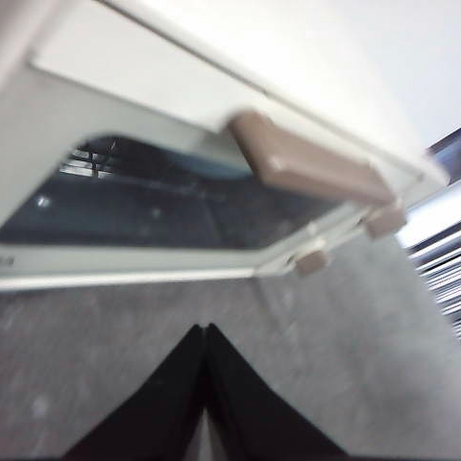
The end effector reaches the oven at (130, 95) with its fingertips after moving 24 millimeters left, 63 millimeters up and 33 millimeters forward.
